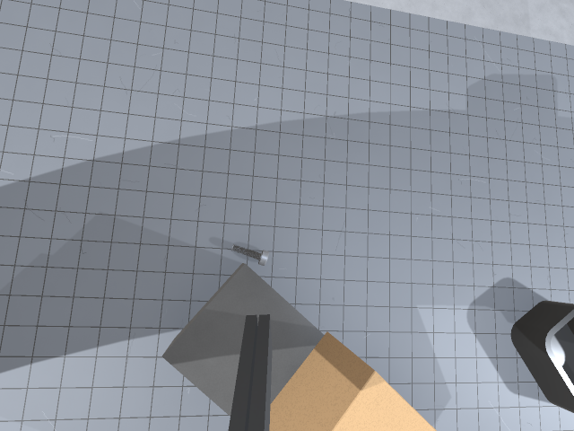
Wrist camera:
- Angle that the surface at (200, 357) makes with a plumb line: 90 degrees
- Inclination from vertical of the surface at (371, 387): 63 degrees
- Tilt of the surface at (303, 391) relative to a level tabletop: 63 degrees
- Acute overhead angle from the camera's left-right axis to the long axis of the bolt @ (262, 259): 18 degrees
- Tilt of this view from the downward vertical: 13 degrees
